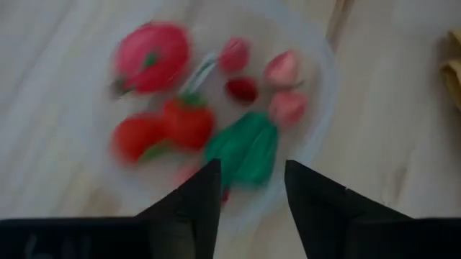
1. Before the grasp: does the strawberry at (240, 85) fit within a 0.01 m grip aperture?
Nope.
